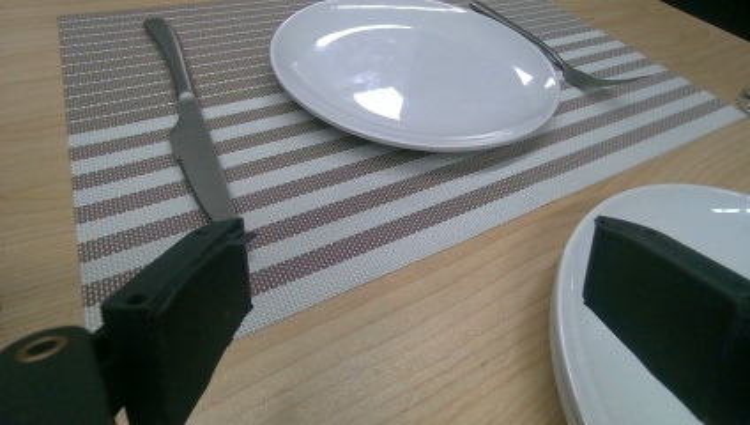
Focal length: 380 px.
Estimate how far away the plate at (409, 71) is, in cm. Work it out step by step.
True span ≈ 19.4 cm
Opposite edges: (276, 76), (556, 76)
Span in the image = 556 − 276 = 280 px
Depth = focal length × true span ÷ span in the image = 380 × 19.4 ÷ 280 = 26.3 cm
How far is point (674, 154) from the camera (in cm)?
25.8
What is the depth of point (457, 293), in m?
0.17
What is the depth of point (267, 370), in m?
0.14
